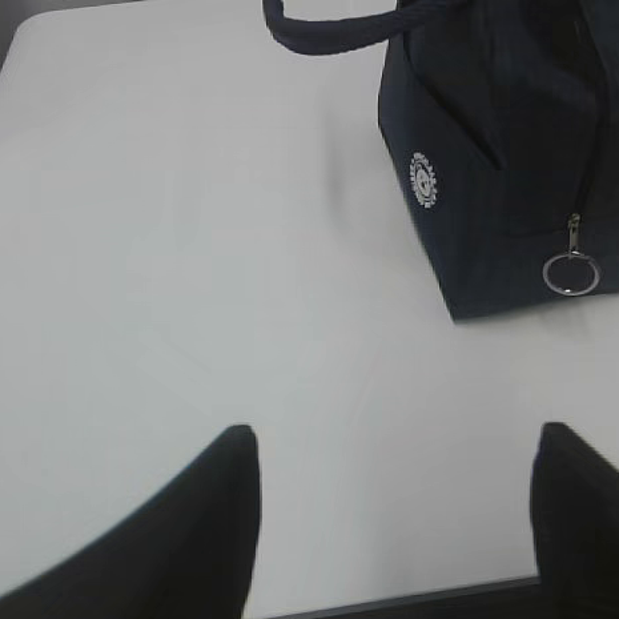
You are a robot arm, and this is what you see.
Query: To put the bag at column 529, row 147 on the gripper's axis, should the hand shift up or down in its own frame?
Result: up
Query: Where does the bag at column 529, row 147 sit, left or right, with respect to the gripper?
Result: right
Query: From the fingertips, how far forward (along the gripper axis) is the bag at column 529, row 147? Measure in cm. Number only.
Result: 22.0
